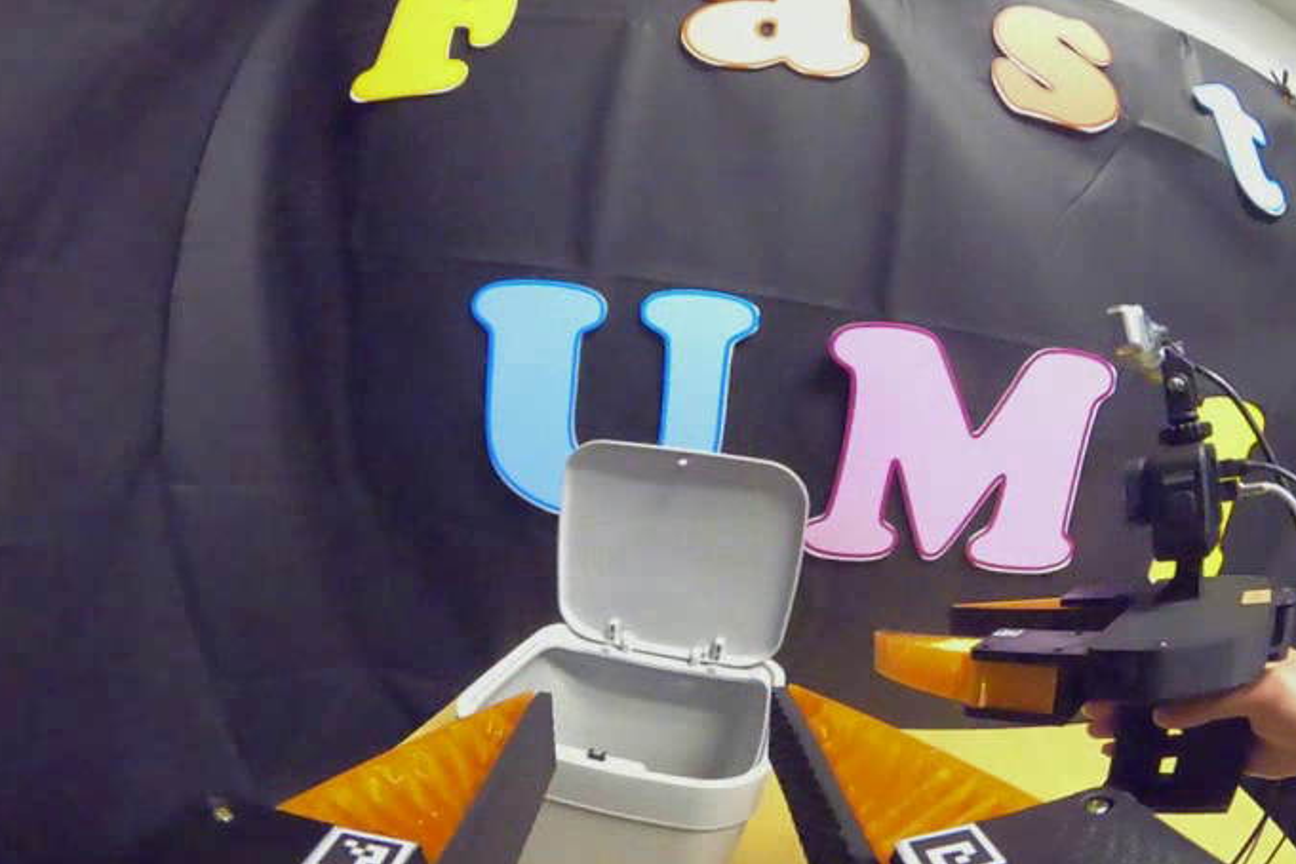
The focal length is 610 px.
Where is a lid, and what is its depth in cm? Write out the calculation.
Pixel: (686, 520)
Edges: (559, 537), (799, 569)
Size in pixels = sqrt((799 - 559)^2 + (569 - 537)^2) = 242 px
Physical size: about 19.9 cm
Distance = focal length * physical size / size in pixels = 610 * 19.9 / 242 = 50.2 cm
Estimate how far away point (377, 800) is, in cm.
8.7
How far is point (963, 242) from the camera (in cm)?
63.4
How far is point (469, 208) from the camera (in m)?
0.70
